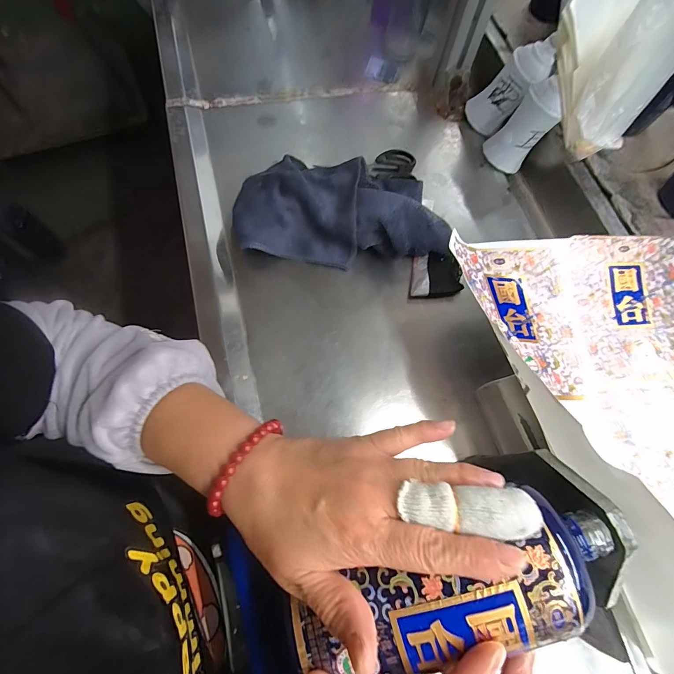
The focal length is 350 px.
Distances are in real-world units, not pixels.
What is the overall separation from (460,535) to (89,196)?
1.61 m

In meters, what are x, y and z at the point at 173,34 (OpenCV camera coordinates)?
(-0.253, -0.468, 0.549)

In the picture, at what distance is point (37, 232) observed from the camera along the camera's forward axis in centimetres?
96.1

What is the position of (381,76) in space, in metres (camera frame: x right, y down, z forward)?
(0.069, -0.403, 0.549)

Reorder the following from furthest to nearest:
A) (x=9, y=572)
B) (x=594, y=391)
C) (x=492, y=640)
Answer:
(x=594, y=391)
(x=492, y=640)
(x=9, y=572)

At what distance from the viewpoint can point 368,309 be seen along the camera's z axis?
1.262ft

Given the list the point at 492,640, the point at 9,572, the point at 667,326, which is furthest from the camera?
the point at 667,326

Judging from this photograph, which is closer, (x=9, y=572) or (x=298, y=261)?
(x=9, y=572)

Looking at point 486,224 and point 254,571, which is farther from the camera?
point 486,224

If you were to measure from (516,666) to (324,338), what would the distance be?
0.27 metres

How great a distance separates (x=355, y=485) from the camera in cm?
19.6

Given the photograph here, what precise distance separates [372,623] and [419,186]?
1.341 feet

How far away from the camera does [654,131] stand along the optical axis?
1.663 ft

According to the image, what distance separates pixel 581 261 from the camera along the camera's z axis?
353 millimetres

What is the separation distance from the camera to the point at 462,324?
1.381 ft

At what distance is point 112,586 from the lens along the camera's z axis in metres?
0.18

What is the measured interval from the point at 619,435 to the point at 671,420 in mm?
58

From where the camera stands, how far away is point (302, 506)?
0.635 feet

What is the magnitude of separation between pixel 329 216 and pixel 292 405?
0.20 m

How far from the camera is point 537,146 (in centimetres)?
45.9

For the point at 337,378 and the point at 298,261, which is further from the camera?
the point at 298,261

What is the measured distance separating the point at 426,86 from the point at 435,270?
0.32 m

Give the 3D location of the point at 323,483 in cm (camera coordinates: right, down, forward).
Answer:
(-0.8, 8.3, 20.1)
